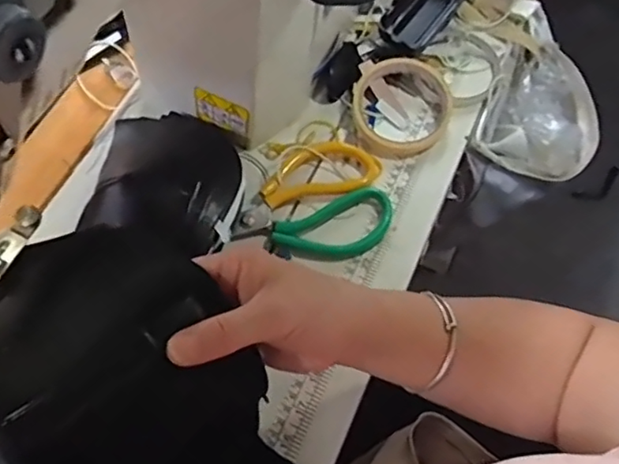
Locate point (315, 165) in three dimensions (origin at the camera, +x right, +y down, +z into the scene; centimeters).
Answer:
(0.5, -5.9, 52.6)

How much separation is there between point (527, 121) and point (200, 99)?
1.028 feet

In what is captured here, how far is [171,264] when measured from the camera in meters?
0.318

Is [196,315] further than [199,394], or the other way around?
[199,394]

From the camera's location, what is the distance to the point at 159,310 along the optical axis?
1.007 feet

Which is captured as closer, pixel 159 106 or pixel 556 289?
pixel 159 106

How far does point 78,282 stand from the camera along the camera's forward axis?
0.292 metres

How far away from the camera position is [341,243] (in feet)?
1.648

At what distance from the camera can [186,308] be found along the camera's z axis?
313 mm

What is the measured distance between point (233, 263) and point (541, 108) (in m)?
0.408

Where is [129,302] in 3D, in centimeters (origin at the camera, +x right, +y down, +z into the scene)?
(-9.1, 3.6, 30.3)

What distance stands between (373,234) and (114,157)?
21.7cm

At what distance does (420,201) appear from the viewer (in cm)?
55.5

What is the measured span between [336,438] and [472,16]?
426mm

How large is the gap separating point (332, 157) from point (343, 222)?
6.2cm

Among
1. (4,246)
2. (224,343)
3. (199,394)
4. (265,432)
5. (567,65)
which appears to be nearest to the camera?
(4,246)

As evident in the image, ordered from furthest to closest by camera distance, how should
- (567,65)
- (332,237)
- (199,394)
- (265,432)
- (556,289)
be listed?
1. (556,289)
2. (567,65)
3. (332,237)
4. (265,432)
5. (199,394)

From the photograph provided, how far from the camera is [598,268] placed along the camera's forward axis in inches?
56.69

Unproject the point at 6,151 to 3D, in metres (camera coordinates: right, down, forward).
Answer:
(-0.088, -0.024, 0.173)

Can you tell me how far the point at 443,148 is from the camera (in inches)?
21.15

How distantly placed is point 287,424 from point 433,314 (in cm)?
14.0

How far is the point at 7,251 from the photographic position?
0.888 ft

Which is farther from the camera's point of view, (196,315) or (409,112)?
(409,112)
